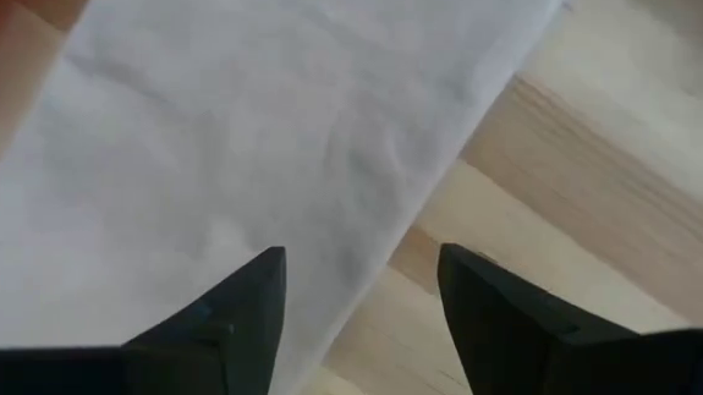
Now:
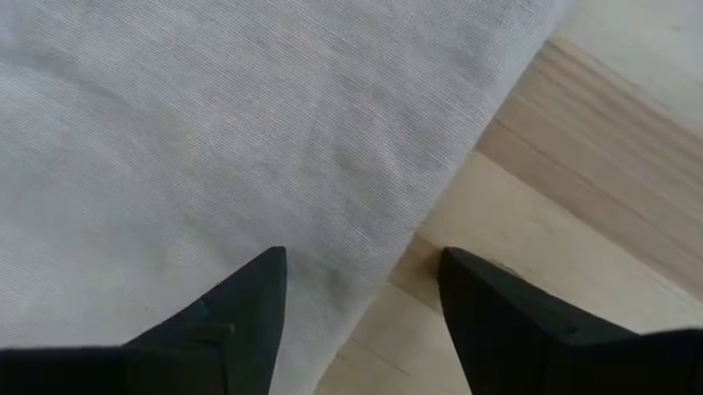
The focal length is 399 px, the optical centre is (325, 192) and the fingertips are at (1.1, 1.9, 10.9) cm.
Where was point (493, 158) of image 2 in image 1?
[475, 166]
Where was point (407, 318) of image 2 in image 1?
[409, 299]
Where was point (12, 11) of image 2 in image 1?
[91, 32]
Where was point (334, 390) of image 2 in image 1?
[341, 360]
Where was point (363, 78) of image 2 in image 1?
[376, 97]
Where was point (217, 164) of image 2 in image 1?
[253, 162]
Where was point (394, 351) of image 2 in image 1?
[397, 330]
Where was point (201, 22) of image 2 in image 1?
[250, 49]
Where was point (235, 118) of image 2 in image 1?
[272, 125]
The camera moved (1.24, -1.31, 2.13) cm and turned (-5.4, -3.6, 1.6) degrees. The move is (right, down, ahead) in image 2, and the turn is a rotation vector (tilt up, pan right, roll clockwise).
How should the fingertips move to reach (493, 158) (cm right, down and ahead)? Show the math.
Match in image 1: (475, 166)
Lens distortion: small
Corrected for the turn = (475, 166) rotated by (5.4, 3.6, -1.6) degrees = (505, 122)
Disparity in y = 122 − 158 = -36 px
Pixels from centre = 122 − 192 = -70 px
Depth = (focal length × move down − pixels from centre × move ahead) ÷ disparity = (399 × (-1.31) − (-70) × 2.13) ÷ (-36) = (-522.69 − (-149.1)) ÷ (-36) = -373.59 ÷ (-36) = 10.4 cm
Right of the camera = (x − centre x) × depth ÷ focal length = (493 − 325) × 10.4 ÷ 399 = 4.4 cm
Down from the camera = (y − centre y) × depth ÷ focal length = (158 − 192) × 10.4 ÷ 399 = -0.9 cm
From the fingertips = (right, down, depth) − fingertips = (4.4, -0.9, 10.4) − (1.1, 1.9, 10.9) = (3.3, -2.8, -0.5) cm
If I closed now, would that point be between the fingertips? no
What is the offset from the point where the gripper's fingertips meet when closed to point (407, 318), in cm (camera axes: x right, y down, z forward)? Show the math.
Match in image 1: (409, 299)
Lens distortion: small
Corrected for the turn = (409, 299) rotated by (5.4, 3.6, -1.6) degrees = (436, 258)
Disparity in y = 258 − 318 = -60 px
Pixels from centre = 258 − 192 = 66 px
Depth = (focal length × move down − pixels from centre × move ahead) ÷ disparity = (399 × (-1.31) − 66 × 2.13) ÷ (-60) = (-522.69 − 140.58) ÷ (-60) = -663.27 ÷ (-60) = 11.1 cm
Right of the camera = (x − centre x) × depth ÷ focal length = (407 − 325) × 11.1 ÷ 399 = 2.3 cm
Down from the camera = (y − centre y) × depth ÷ focal length = (318 − 192) × 11.1 ÷ 399 = 3.5 cm
From the fingertips = (right, down, depth) − fingertips = (2.3, 3.5, 11.1) − (1.1, 1.9, 10.9) = (1.2, 1.6, 0.2) cm
If I closed now, would that point be between the fingertips? maybe
